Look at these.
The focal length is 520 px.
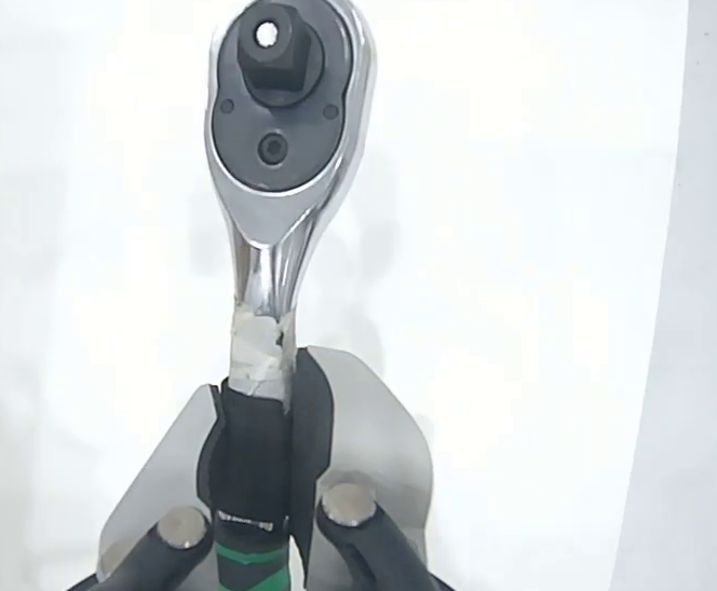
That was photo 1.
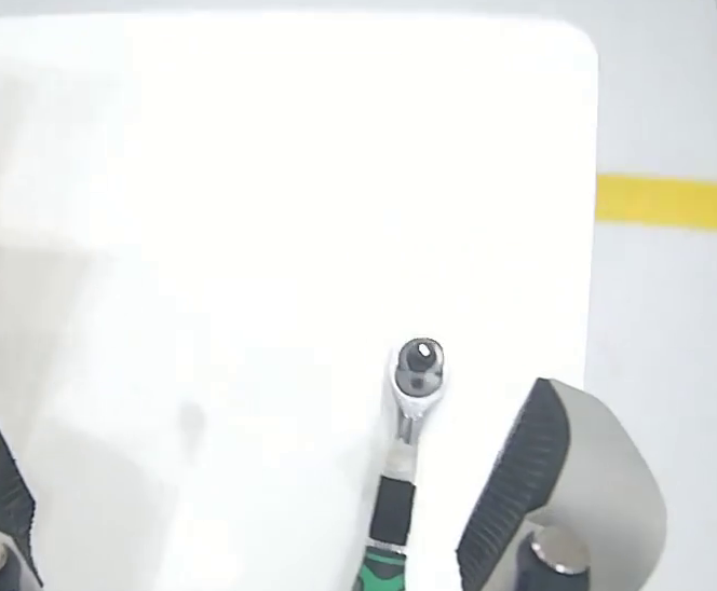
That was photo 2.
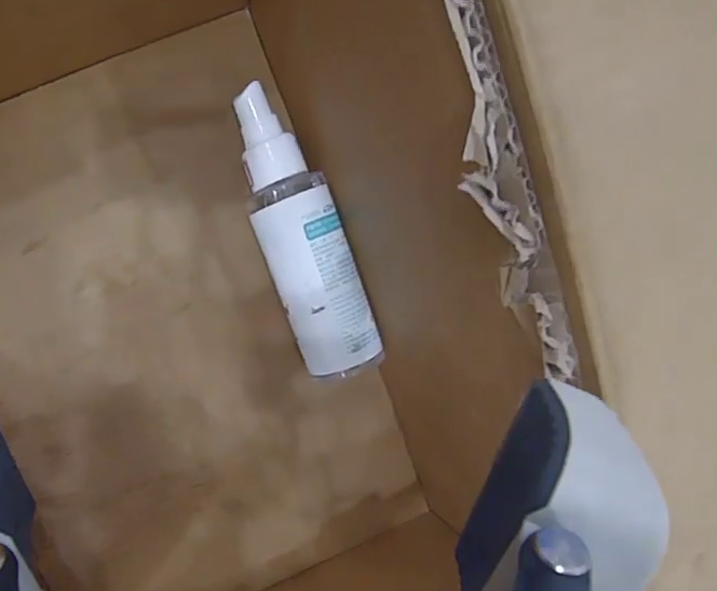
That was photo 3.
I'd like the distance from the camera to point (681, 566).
about 158 mm

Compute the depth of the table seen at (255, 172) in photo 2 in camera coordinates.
about 336 mm

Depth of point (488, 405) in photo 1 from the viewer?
about 177 mm

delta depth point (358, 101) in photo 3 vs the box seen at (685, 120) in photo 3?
about 58 mm

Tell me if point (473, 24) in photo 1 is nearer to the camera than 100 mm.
no

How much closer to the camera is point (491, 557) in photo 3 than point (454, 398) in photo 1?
91 mm

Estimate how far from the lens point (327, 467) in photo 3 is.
about 288 mm

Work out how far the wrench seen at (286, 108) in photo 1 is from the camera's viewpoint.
about 93 mm

